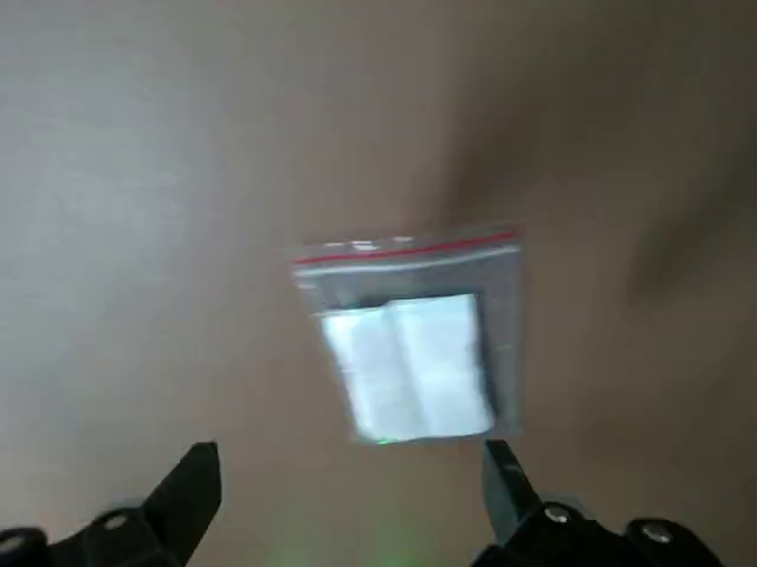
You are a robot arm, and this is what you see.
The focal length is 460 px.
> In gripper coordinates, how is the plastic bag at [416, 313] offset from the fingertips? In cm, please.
right: 2.5 cm / up: 3.6 cm / forward: 5.2 cm
